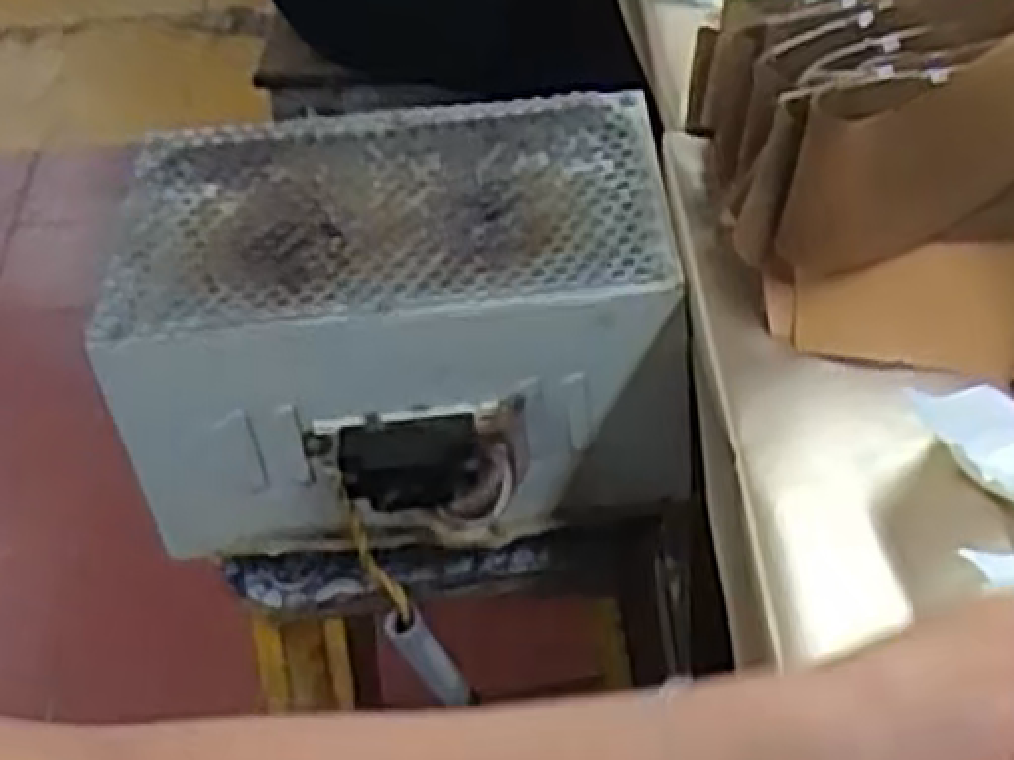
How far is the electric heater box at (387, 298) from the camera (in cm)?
80.8
